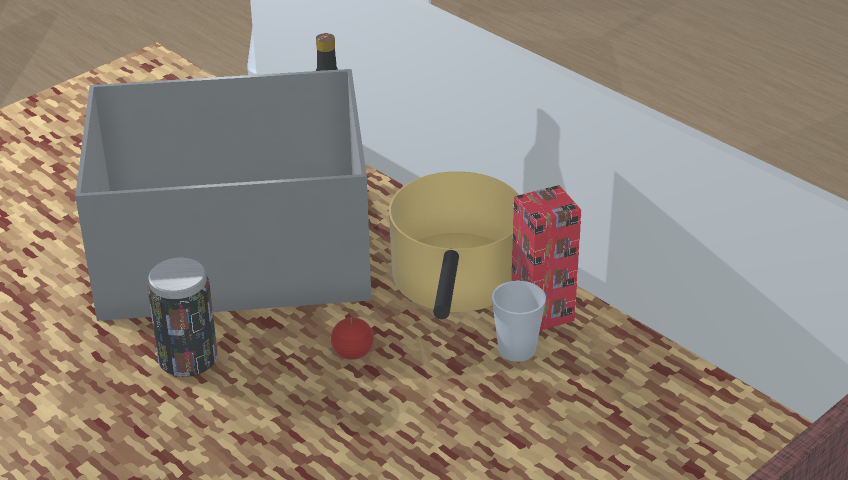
range to the spot at (493,289)	7 feet
range to the cup near (518,318)	7 feet
range to the box near (548,249)	7 feet
range to the jar near (182,317)	7 feet
range to the pot near (456,225)	8 feet
range to the spot at (193,336)	7 feet
